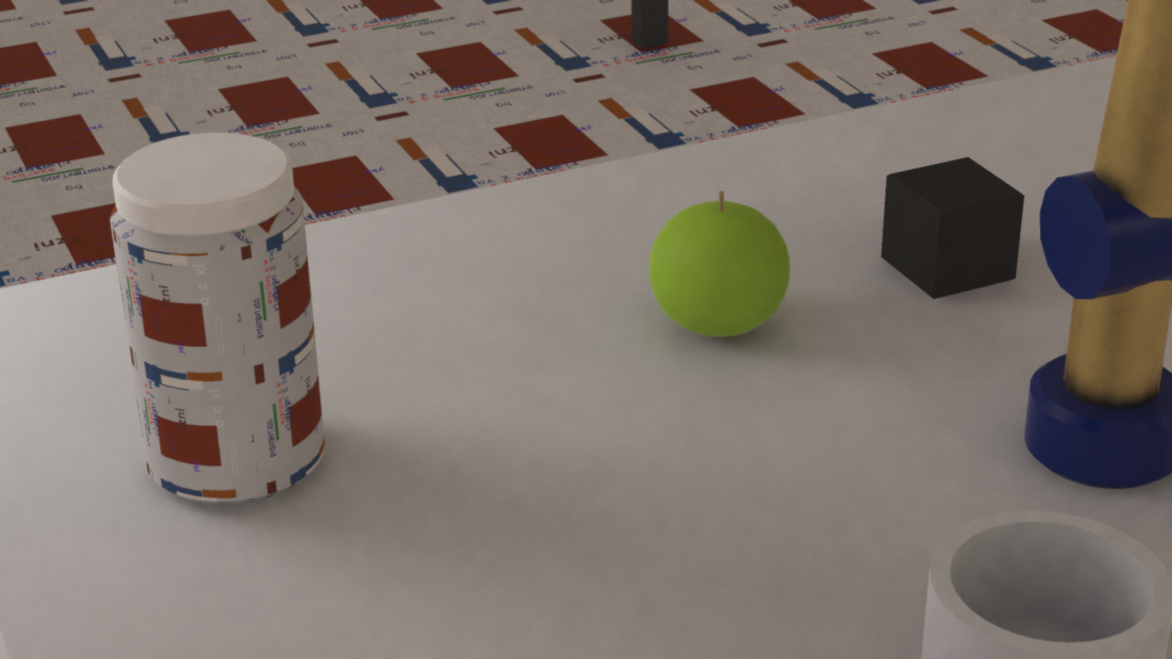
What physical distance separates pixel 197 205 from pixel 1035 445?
38.9 cm

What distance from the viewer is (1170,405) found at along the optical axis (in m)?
0.903

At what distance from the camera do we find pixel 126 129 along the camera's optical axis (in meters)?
2.776

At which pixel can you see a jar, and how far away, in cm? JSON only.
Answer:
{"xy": [219, 316], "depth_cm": 85.2}

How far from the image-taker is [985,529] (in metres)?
0.801

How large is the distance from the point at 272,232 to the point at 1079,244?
34.3cm

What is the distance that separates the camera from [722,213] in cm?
100.5

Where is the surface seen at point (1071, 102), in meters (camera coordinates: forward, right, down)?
(1.281, 0.307, -0.143)

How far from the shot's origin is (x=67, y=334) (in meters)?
1.041

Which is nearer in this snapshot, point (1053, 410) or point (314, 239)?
point (1053, 410)

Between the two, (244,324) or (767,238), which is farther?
(767,238)

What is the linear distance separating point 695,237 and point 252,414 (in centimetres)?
24.4

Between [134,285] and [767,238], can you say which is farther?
[767,238]

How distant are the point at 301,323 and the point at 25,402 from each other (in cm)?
18.3

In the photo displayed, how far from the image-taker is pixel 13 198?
8.510 ft

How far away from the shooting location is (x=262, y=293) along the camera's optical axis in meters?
0.856

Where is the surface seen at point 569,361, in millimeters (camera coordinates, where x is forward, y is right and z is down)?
(1012, -8, 16)

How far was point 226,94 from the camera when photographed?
9.435 ft
